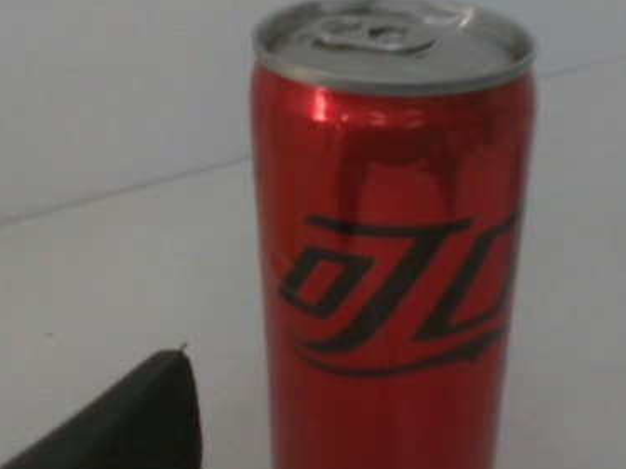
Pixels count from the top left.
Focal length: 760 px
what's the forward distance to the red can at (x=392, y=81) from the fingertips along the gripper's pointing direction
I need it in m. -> It's 0.040 m.
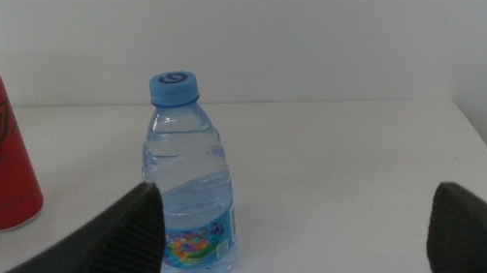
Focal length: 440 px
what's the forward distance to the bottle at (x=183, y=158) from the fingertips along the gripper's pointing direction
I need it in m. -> It's 0.172 m.
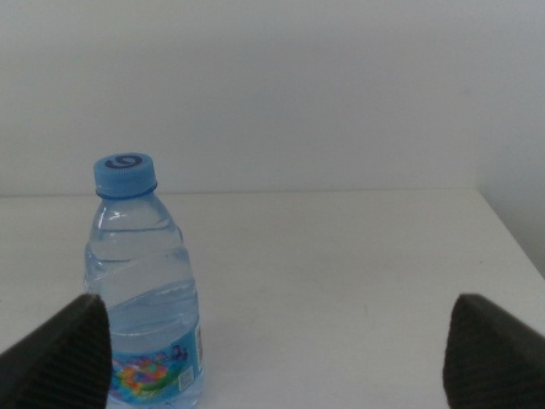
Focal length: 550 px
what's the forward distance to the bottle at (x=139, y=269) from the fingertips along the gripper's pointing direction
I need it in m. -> It's 0.172 m.
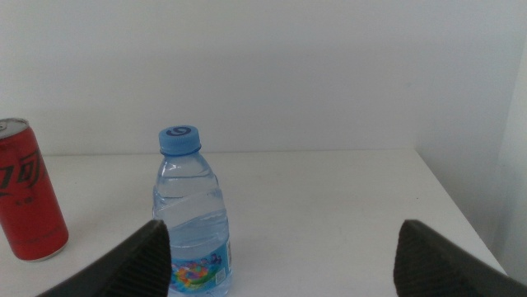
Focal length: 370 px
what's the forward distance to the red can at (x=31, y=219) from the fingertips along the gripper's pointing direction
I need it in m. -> It's 0.241 m.
